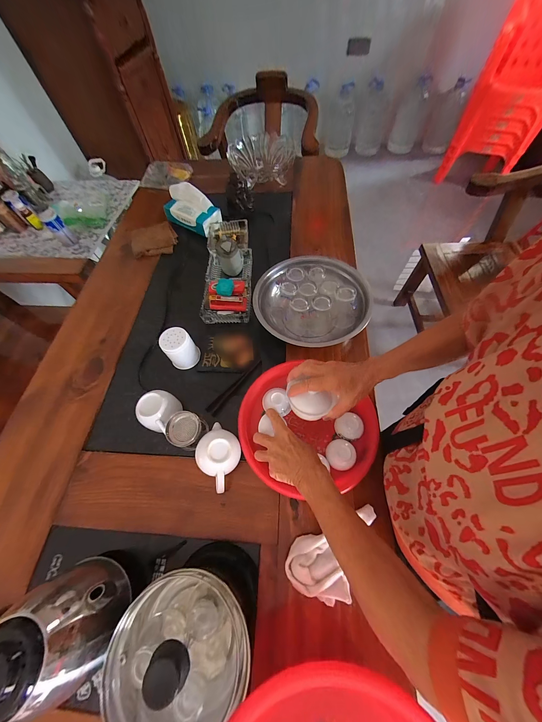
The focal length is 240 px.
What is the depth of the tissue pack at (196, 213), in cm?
76.6
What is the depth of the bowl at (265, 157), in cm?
85.4
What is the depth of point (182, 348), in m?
0.520
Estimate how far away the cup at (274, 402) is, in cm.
49.4
